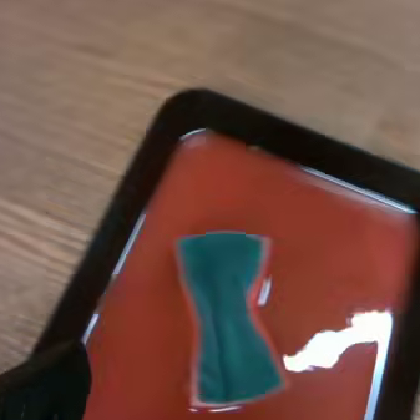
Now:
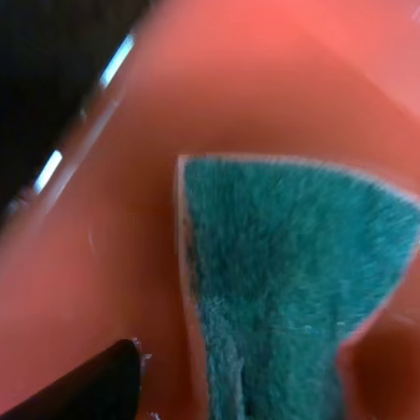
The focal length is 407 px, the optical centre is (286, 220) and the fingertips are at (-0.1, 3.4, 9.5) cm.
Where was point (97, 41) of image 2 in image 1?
[129, 224]
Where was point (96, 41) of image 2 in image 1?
[129, 224]
